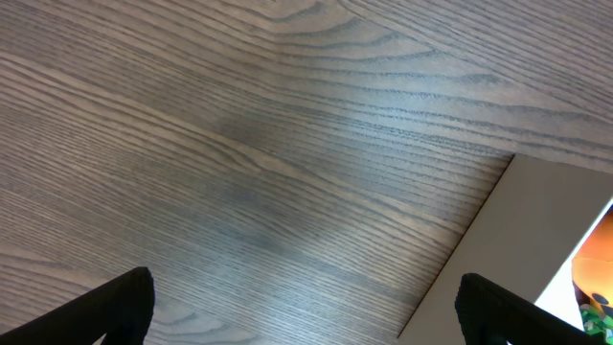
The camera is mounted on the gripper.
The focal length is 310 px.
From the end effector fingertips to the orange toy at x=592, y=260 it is 226 millimetres.
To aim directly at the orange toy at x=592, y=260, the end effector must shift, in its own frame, down.
